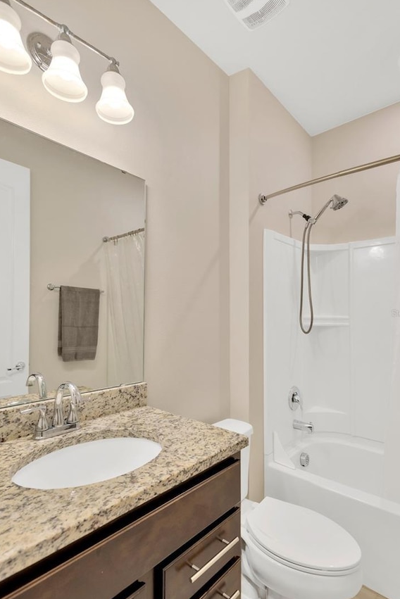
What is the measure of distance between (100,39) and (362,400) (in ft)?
8.30

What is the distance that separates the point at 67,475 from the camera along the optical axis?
87cm

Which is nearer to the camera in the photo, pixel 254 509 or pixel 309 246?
pixel 254 509

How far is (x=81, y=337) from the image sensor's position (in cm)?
117

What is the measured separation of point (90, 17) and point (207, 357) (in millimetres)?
1522

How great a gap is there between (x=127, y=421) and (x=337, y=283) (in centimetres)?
199

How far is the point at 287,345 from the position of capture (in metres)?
2.15

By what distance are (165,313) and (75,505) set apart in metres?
0.96

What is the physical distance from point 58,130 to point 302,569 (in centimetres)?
178

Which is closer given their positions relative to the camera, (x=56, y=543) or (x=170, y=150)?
(x=56, y=543)

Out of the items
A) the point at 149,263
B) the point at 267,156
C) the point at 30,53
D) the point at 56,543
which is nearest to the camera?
the point at 56,543

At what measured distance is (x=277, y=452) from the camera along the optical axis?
1.86 meters

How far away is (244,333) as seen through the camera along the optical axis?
5.95 feet

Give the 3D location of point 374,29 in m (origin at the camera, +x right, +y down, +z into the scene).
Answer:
(0.90, -1.39, 1.69)

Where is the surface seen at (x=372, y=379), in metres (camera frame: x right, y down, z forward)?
(1.24, 0.58, 2.23)

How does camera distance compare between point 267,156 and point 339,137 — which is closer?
point 267,156

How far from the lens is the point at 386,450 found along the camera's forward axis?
1633mm

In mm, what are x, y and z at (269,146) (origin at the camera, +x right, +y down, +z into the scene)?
(446, -977, 2075)

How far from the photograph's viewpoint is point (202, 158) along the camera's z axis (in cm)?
175

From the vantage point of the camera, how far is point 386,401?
2.15 meters

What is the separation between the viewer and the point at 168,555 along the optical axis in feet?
2.26

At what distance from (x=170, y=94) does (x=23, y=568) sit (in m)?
1.77

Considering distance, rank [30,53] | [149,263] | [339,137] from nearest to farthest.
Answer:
1. [30,53]
2. [149,263]
3. [339,137]
